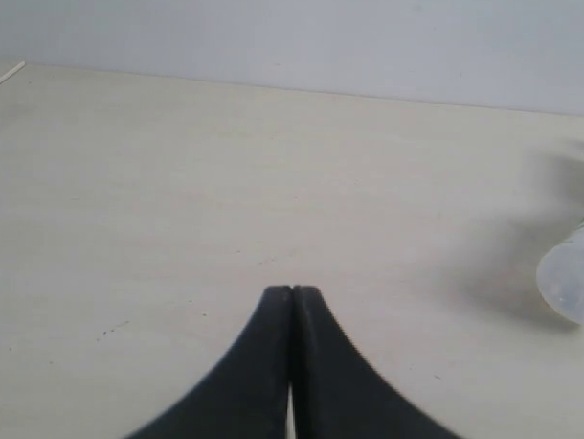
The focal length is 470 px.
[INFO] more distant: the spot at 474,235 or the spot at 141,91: The spot at 141,91
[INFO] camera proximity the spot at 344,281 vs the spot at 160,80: The spot at 344,281
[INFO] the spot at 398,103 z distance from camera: 650 mm
